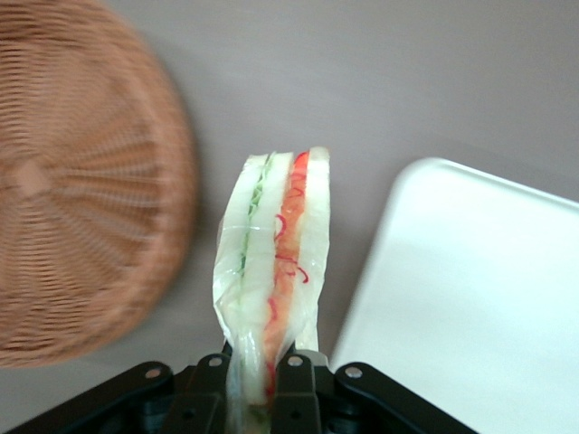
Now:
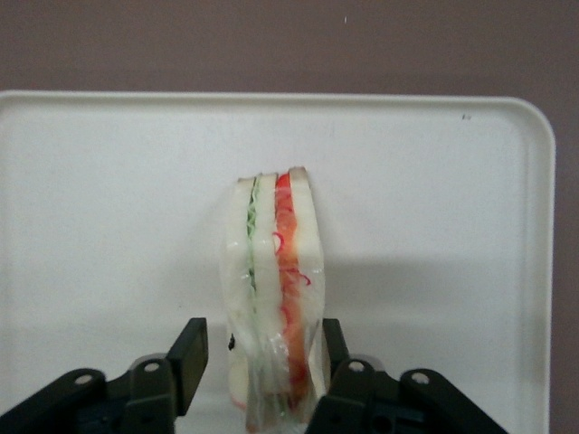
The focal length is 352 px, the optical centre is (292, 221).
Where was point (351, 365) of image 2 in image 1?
on the gripper
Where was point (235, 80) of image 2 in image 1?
out of view
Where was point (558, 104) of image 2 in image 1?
out of view
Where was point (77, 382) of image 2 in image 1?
on the gripper
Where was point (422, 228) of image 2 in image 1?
out of view
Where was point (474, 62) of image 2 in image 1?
out of view
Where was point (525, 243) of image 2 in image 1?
out of view
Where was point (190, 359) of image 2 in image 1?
on the gripper
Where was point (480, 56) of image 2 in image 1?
out of view
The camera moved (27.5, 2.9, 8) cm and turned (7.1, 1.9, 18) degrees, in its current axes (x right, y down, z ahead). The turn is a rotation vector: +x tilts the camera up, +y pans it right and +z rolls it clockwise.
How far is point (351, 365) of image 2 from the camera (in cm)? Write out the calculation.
In image 1: it moves with the camera, so can't triangulate
Depth by eye ≈ 11.3 cm
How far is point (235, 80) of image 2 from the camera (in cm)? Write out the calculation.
In image 1: out of view, so can't triangulate
Depth by eye ≈ 23.4 cm
